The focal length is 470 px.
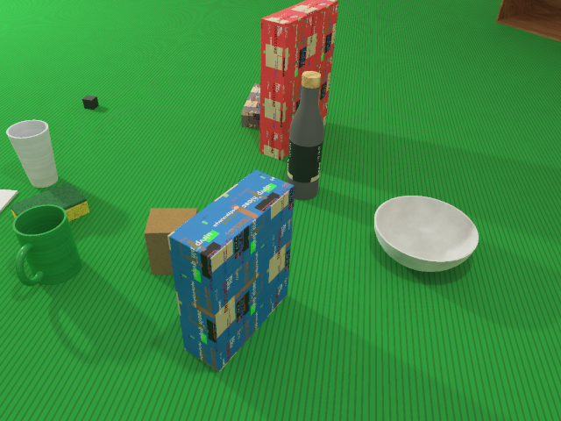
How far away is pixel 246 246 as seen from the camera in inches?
20.30

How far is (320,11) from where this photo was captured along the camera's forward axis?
2.915ft

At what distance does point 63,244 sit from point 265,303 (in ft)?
0.978

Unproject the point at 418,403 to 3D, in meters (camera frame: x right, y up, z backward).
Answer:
(0.166, -0.231, -0.560)

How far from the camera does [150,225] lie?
66.7 cm

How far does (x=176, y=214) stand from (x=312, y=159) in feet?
0.861

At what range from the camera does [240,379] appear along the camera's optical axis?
57.6 cm

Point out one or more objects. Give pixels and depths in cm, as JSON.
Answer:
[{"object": "bottle", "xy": [306, 140], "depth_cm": 79.0}, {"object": "box", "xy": [232, 266], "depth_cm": 50.5}, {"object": "cup", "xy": [34, 151], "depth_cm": 81.7}]

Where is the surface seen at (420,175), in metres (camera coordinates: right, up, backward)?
(0.285, 0.070, -0.949)

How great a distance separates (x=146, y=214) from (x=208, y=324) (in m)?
0.346

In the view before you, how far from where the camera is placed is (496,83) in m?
1.342

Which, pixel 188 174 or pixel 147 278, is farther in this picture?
pixel 188 174

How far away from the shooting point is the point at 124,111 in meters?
1.121

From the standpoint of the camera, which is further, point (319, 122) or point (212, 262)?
point (319, 122)

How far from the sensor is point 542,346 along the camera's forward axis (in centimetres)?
63.0

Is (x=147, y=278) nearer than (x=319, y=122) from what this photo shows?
Yes

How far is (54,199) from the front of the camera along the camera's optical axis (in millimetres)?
792

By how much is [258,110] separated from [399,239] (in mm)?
469
